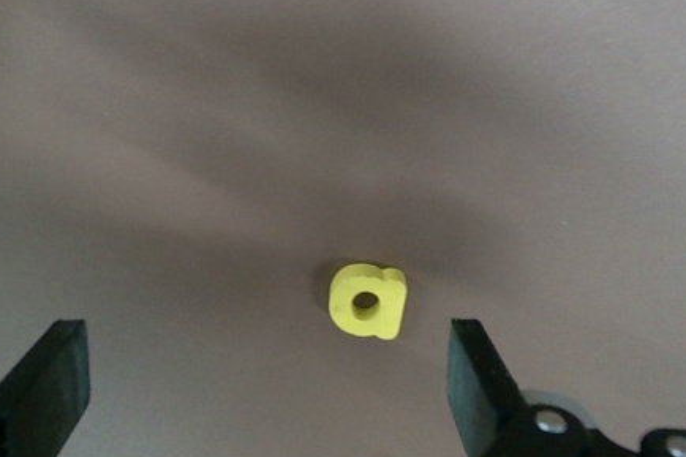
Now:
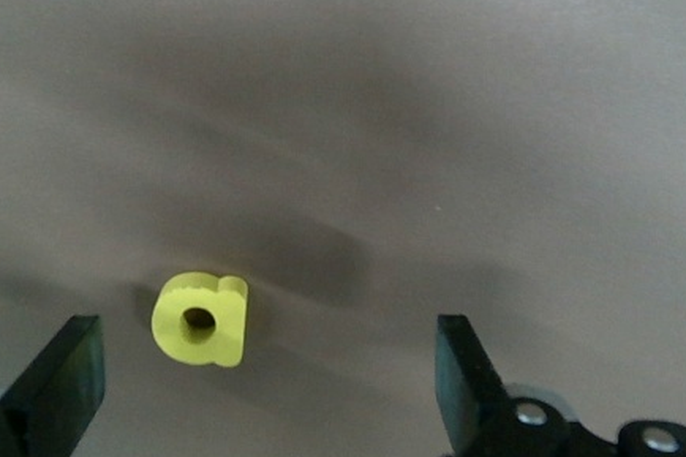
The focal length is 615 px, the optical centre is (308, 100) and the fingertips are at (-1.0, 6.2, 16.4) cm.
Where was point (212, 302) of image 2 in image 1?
[378, 287]
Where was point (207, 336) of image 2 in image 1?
[373, 313]
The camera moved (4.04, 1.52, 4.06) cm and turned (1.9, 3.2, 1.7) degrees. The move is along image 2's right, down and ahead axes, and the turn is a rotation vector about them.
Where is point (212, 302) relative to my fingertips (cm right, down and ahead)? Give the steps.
Same point in image 1: (378, 287)
Lens distortion: small
Without the rotation = (378, 287) rotated by (-1.9, -3.2, -1.7) degrees = (350, 307)
Parallax in x = 350 − 212 = 138 px
Pixels from centre = 350 − 308 = 42 px
Depth = (focal length × move right − pixels from centre × move ahead) ÷ parallax = (615 × 4.04 − 42 × 4.06) ÷ 138 = (2484.6 − 170.52) ÷ 138 = 2314.08 ÷ 138 = 16.8 cm
Right of the camera = (x − centre x) × depth ÷ focal length = (212 − 308) × 16.8 ÷ 615 = -2.6 cm
Down from the camera = (y − centre y) × depth ÷ focal length = (302 − 100) × 16.8 ÷ 615 = 5.5 cm
From the fingertips = (right, down, depth) − fingertips = (-2.6, 5.5, 16.8) − (-1.0, 6.2, 16.4) = (-1.6, -0.7, 0.4) cm
Between the fingers? yes
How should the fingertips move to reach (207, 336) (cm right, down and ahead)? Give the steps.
Same point in image 1: (373, 313)
Lens distortion: small
Without the rotation = (373, 313) rotated by (-1.9, -3.2, -1.7) degrees = (346, 334)
Parallax in x = 346 − 207 = 139 px
Pixels from centre = 346 − 308 = 38 px
Depth = (focal length × move right − pixels from centre × move ahead) ÷ parallax = (615 × 4.04 − 38 × 4.06) ÷ 139 = (2484.6 − 154.28) ÷ 139 = 2330.32 ÷ 139 = 16.8 cm
Right of the camera = (x − centre x) × depth ÷ focal length = (207 − 308) × 16.8 ÷ 615 = -2.8 cm
Down from the camera = (y − centre y) × depth ÷ focal length = (336 − 100) × 16.8 ÷ 615 = 6.4 cm
From the fingertips = (right, down, depth) − fingertips = (-2.8, 6.4, 16.8) − (-1.0, 6.2, 16.4) = (-1.8, 0.2, 0.4) cm
Between the fingers? yes
